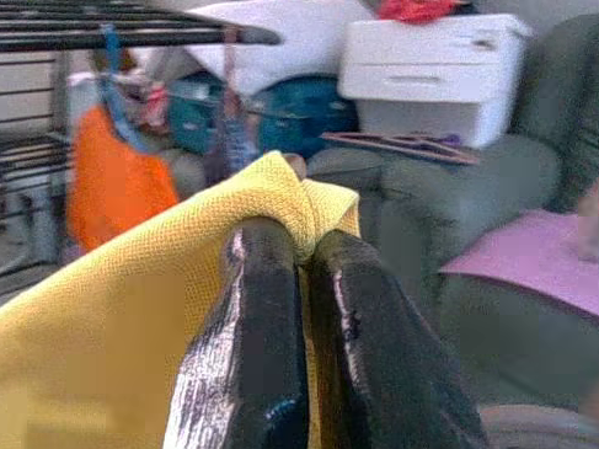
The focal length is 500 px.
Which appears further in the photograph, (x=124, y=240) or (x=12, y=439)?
(x=12, y=439)

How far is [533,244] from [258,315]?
1042 millimetres

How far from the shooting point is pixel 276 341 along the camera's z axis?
6.3 cm

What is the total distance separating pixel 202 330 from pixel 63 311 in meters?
0.067

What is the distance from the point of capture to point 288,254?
0.083 metres

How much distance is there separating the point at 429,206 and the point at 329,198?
0.944 m

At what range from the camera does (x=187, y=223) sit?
0.100m

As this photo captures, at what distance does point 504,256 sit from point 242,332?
0.984 meters

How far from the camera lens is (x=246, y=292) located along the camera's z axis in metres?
0.070

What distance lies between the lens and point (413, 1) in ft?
3.782

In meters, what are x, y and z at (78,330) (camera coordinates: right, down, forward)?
(-0.054, 0.026, 0.119)

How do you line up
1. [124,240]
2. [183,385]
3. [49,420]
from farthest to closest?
[49,420], [124,240], [183,385]

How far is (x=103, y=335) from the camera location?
0.117m

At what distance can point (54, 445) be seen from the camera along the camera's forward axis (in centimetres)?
13.7

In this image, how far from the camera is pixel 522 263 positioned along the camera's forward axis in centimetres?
94.5

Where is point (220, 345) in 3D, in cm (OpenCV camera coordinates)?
(-1.0, 1.5, 6.3)

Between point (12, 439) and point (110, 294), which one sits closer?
point (110, 294)

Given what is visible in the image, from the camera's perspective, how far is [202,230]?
0.100m

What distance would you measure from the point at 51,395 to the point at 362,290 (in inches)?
4.13

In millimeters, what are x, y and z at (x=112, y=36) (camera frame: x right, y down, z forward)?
(-252, -254, 648)

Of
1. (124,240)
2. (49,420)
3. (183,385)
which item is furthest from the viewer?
(49,420)
